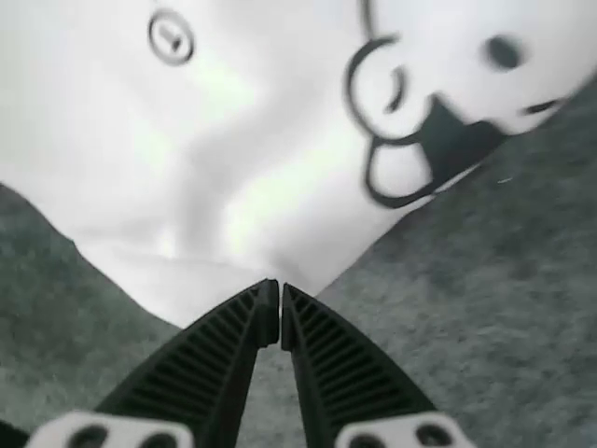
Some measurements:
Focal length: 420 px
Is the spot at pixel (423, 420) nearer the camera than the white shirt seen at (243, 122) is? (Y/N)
Y
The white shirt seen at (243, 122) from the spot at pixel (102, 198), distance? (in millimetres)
about 59 mm
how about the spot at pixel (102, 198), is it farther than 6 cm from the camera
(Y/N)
Y
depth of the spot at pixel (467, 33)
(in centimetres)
about 11.3 cm
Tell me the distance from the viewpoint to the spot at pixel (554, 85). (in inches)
about 4.7 in
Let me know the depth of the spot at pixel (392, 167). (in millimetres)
about 135 mm
